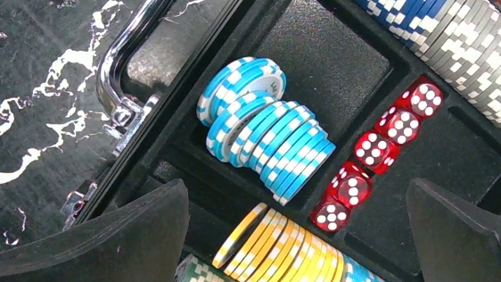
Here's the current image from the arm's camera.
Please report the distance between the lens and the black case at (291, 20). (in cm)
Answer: about 19.4cm
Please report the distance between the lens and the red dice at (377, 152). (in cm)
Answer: about 19.7cm
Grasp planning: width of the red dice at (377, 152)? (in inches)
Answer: about 0.9in
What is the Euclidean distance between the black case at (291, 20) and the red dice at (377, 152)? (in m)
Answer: about 0.080m
